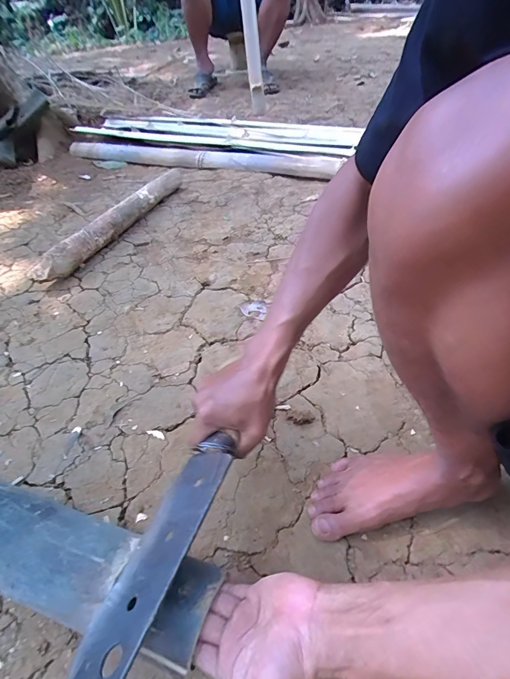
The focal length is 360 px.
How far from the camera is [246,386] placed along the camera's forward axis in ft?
1.251

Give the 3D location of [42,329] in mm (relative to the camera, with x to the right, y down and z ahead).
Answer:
(-427, -20, 723)

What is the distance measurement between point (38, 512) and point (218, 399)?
214 millimetres

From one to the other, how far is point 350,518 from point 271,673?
8.20 inches

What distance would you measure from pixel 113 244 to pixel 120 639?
86.0cm

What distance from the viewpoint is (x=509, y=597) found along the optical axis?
7.94 inches

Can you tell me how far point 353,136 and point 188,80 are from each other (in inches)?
48.90

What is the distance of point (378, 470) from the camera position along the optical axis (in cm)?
44.9

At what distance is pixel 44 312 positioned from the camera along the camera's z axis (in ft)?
2.480

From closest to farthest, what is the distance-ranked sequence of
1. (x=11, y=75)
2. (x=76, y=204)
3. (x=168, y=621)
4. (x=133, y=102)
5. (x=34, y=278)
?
(x=168, y=621), (x=34, y=278), (x=76, y=204), (x=11, y=75), (x=133, y=102)

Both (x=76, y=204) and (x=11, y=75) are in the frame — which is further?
(x=11, y=75)

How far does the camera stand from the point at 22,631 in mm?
374

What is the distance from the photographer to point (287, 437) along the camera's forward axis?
52.2cm

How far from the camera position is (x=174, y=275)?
0.843 m

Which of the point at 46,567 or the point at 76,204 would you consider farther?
the point at 76,204

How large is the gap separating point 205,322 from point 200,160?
0.855 meters

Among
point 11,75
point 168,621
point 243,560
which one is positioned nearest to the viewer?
point 168,621

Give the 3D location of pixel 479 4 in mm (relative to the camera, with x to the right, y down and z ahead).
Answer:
(110, -164, 176)

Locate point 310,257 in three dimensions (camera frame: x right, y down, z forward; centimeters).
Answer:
(5.9, -8.7, 38.1)

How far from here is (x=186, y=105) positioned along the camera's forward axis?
184.0 centimetres

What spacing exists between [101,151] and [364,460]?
152.7cm

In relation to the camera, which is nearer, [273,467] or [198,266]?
[273,467]

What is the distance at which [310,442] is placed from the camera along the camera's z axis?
518mm
